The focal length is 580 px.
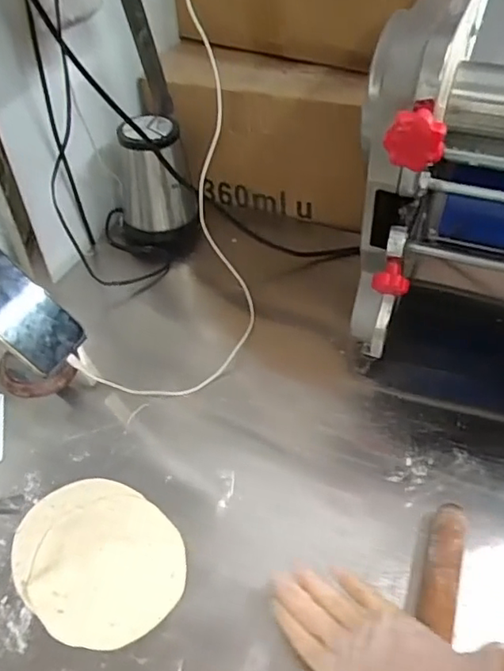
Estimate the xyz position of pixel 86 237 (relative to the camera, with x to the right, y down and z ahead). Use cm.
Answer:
(-24.0, -14.3, 84.5)

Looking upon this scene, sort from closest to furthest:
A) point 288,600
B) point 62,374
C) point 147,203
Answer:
1. point 288,600
2. point 62,374
3. point 147,203

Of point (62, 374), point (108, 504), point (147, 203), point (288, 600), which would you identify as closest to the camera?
point (288, 600)

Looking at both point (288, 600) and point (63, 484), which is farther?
point (63, 484)

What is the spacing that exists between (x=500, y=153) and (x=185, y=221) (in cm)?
48.0

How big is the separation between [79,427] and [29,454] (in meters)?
0.086

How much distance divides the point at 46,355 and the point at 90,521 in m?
0.196

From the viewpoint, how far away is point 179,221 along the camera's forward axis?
0.855 m

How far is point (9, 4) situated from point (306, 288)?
1.688ft

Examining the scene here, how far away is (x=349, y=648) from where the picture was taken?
0.437 metres

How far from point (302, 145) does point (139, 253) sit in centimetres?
29.3

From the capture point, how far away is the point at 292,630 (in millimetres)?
462

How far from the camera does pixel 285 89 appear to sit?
2.601 ft

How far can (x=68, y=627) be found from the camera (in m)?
0.491

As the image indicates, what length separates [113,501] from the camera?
57.0 centimetres

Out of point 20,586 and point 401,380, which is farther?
point 401,380

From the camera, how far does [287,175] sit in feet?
3.136

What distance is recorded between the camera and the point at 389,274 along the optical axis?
568 mm

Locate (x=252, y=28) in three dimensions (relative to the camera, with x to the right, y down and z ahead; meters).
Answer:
(0.000, -0.446, 0.854)

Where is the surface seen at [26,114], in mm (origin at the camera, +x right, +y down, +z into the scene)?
(-268, -263, 694)

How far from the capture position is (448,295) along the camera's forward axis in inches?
33.58

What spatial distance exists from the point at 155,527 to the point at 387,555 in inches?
8.54

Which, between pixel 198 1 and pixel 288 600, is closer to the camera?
pixel 288 600
